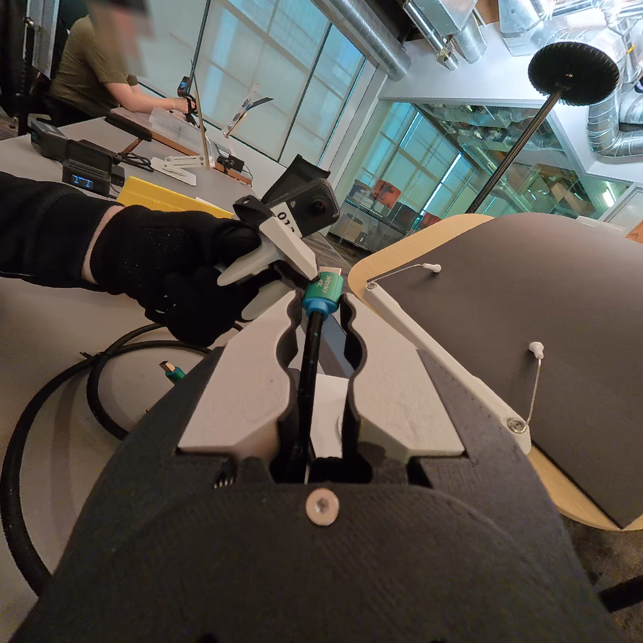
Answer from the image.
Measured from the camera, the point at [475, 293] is 11.9 inches away.
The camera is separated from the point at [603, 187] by 131.6 inches.
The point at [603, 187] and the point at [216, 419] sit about 200.5 inches from each other.
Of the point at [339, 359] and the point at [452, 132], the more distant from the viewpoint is the point at [452, 132].
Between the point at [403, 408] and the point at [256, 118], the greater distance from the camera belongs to the point at [256, 118].
